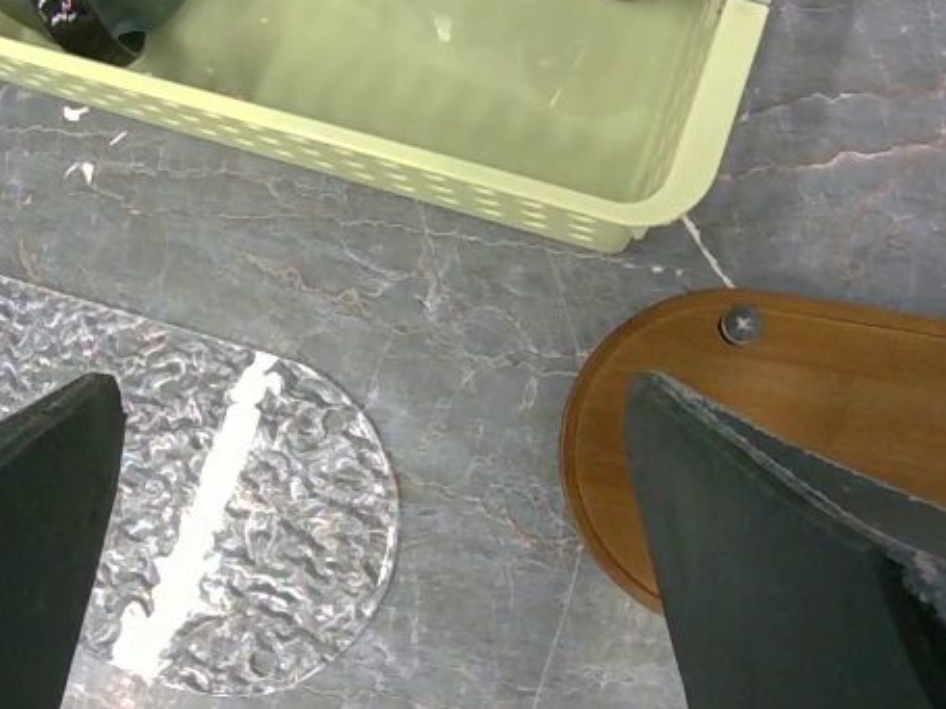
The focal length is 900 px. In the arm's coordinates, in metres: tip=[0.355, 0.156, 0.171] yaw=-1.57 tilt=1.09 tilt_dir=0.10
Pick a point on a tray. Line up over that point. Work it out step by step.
Tray: at (393, 50)
Spot straight below the gripper: (458, 428)
Offset right in the picture ≈ -0.022 m
Offset up in the picture ≈ 0.136 m
Picture right, in the arm's axes = (cos(yaw), sin(yaw)) = (cos(-1.57), sin(-1.57)) = (0.001, -1.000)
Picture up, in the arm's axes = (-sin(yaw), cos(yaw)) = (1.000, 0.001)
Move = offset right * picture right + offset up * picture up = -0.022 * (0.001, -1.000) + 0.136 * (1.000, 0.001) = (0.136, 0.022) m
Target = tip + move = (0.355, 0.156) + (0.136, 0.022) = (0.491, 0.178) m
Distance to move = sqrt(0.136^2 + 0.022^2) = 0.138 m
Lined up before moving (within 0.02 m)? 0.138 >= 0.02, so no
